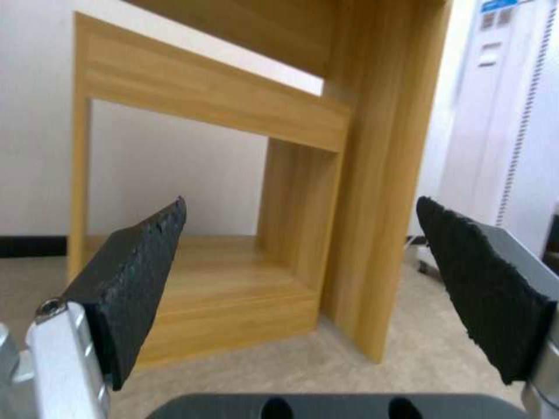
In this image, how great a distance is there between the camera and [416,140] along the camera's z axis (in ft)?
2.073

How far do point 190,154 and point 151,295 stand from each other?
0.957 meters

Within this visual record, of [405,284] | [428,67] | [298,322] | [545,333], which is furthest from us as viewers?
[405,284]

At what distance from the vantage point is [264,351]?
0.675 m

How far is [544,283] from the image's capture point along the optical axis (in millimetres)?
76

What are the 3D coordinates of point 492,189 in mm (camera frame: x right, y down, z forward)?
(854, -54, 1129)

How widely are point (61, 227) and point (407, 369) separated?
1.026 meters

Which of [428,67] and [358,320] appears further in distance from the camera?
[358,320]

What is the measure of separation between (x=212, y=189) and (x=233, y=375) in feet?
1.913

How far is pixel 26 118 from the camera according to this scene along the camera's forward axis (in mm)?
757

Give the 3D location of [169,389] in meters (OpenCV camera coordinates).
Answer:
(-0.208, 0.255, 0.525)

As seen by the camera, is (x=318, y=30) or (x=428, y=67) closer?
(x=428, y=67)

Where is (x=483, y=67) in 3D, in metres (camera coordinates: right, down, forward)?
(0.846, -0.436, 1.169)

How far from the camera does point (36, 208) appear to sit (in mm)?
805

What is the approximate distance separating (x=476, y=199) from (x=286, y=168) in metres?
0.853

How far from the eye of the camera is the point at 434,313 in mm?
1027

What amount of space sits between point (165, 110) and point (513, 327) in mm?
504

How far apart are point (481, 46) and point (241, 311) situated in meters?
1.271

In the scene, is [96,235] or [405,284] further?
[405,284]

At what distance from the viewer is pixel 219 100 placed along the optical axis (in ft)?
1.723

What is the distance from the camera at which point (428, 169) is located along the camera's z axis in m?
1.732

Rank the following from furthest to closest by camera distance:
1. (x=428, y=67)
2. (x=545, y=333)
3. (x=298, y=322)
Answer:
(x=298, y=322), (x=428, y=67), (x=545, y=333)

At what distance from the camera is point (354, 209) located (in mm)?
775
